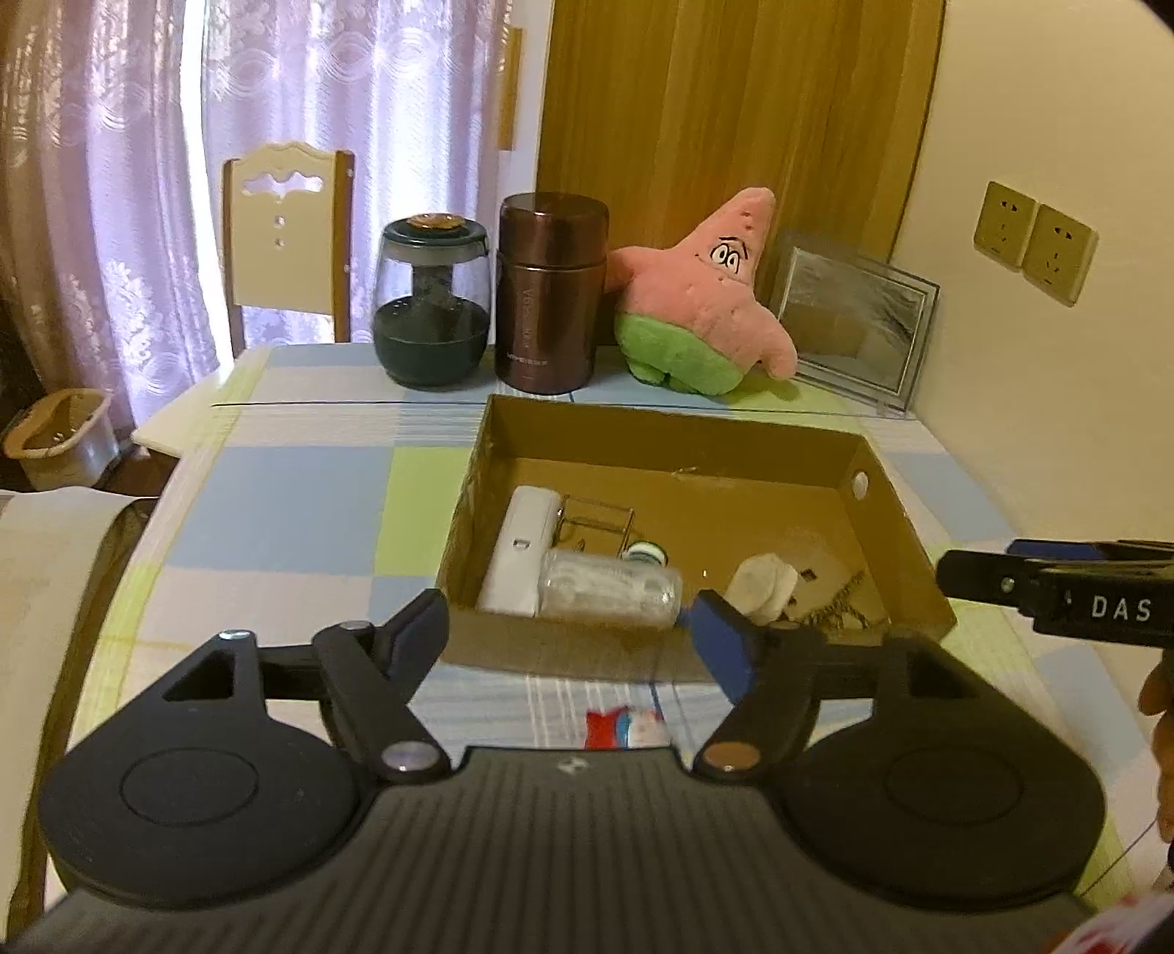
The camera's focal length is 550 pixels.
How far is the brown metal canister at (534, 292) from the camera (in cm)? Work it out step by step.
True size ≈ 10.6 cm
Opposite edges: (495, 290), (601, 298)
Size in pixels = √((601 - 495)² + (298 - 290)²) = 106 px
Distance = focal length · true size / size in pixels = 550 · 10.6 / 106 = 55.0 cm
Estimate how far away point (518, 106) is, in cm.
72.3
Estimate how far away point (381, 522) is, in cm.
39.7
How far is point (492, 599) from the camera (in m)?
0.343
